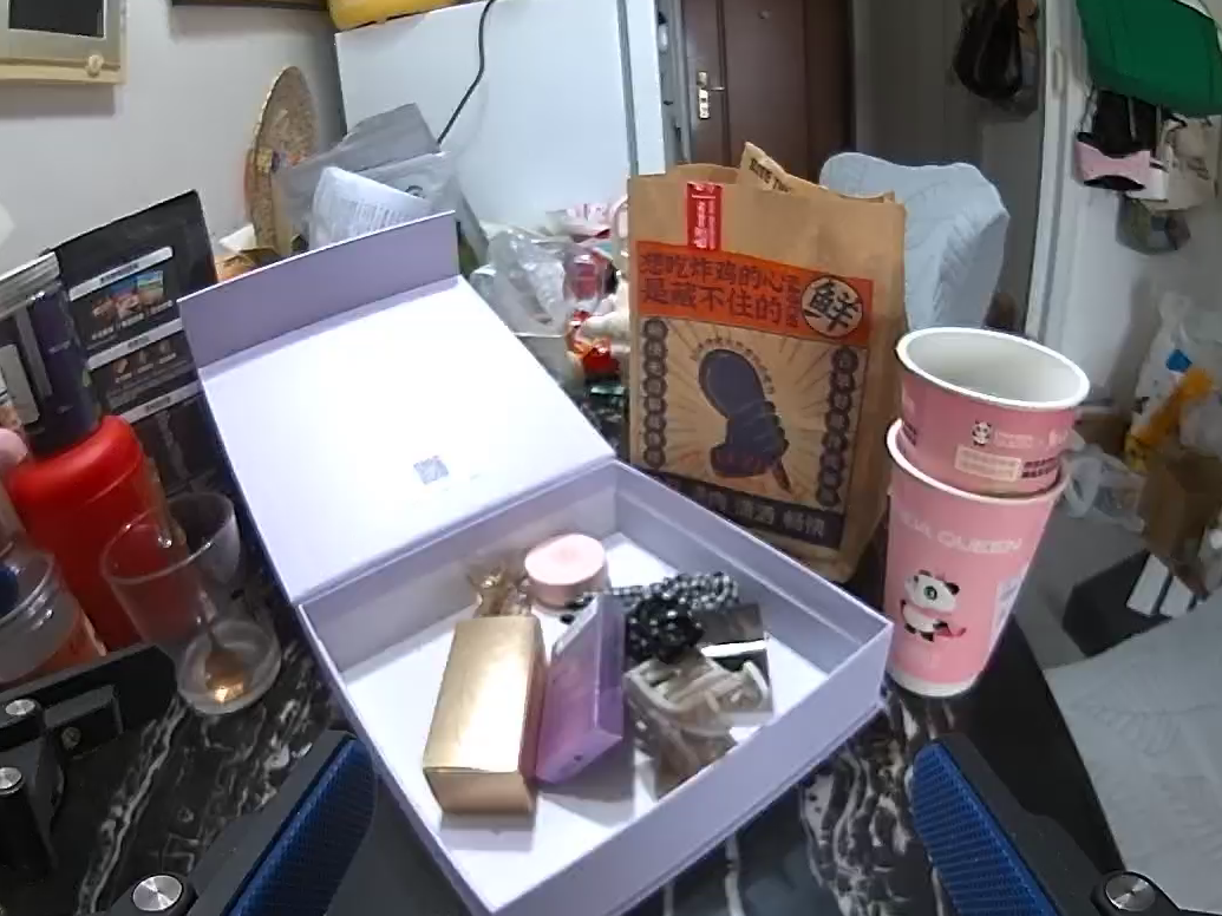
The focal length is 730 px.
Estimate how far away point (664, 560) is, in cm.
46.8
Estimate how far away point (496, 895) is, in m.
0.284
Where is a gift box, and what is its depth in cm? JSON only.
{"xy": [393, 432], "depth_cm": 44.6}
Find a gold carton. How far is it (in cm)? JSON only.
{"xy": [478, 757], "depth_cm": 30.3}
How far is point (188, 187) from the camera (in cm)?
71.4
